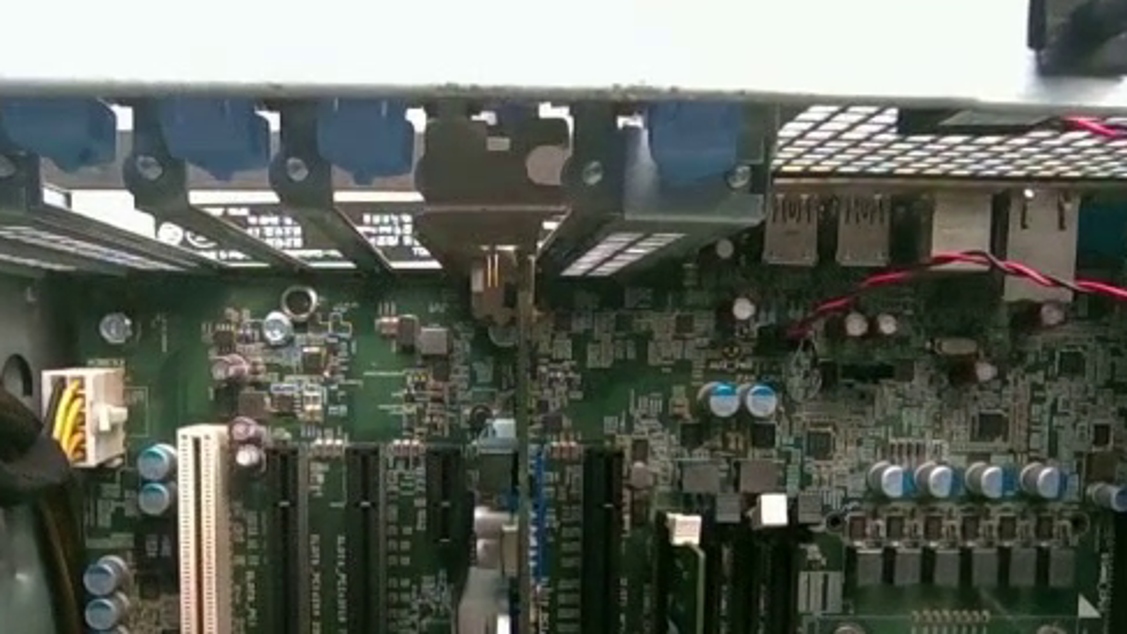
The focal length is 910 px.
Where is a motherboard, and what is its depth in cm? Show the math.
Pixel: (781, 498)
Edges: (89, 546), (1109, 546)
Span in pixels = 1109 - 89 = 1020 px
Actual span ≈ 27.2 cm
Depth = focal length × actual span / span in pixels = 910 × 27.2 / 1020 = 24.3 cm
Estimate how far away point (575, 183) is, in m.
0.126
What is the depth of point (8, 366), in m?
0.219
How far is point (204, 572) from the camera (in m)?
0.227
